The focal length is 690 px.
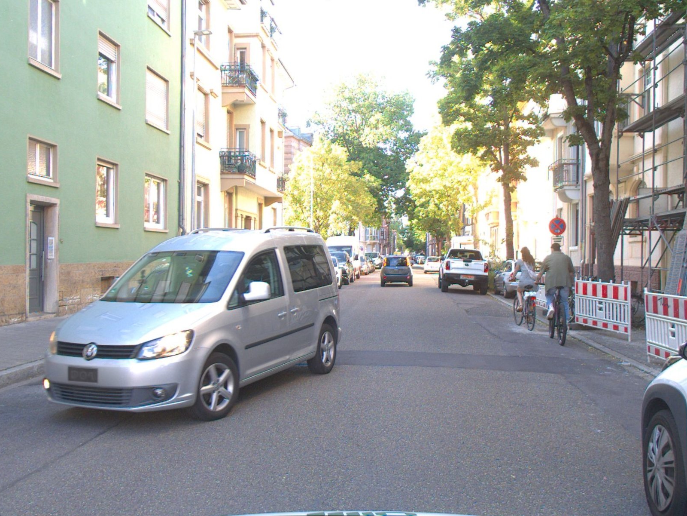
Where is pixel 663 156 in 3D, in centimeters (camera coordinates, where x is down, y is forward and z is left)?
(-280, 2032, -926)

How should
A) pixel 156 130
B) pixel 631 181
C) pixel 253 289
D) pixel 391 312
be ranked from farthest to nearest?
1. pixel 631 181
2. pixel 156 130
3. pixel 391 312
4. pixel 253 289

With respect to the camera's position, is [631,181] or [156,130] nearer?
[156,130]

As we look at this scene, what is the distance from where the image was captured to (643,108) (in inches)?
889

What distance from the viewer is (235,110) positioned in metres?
30.0

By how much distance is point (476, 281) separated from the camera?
29470 mm

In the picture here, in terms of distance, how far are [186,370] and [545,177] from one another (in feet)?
113

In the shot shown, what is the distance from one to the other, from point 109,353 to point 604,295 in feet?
36.6

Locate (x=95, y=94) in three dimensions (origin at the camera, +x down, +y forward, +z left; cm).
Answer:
(-376, 1664, 603)

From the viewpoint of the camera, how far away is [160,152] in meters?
21.1

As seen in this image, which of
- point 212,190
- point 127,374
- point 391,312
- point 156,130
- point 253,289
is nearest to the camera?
point 127,374

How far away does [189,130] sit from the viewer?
23890 mm

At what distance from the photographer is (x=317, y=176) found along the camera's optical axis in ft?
192

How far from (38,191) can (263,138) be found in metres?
18.5

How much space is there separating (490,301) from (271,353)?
60.4 feet

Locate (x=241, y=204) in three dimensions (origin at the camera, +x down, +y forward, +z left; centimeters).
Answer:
(-231, 3106, 462)

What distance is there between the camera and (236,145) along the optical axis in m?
30.1

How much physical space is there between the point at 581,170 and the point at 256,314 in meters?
25.4

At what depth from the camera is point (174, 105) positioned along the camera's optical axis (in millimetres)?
22286

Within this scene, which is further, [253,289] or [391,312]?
[391,312]

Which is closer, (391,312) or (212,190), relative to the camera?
(391,312)

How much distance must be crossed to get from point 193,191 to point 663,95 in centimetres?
1498

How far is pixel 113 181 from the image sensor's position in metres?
18.1
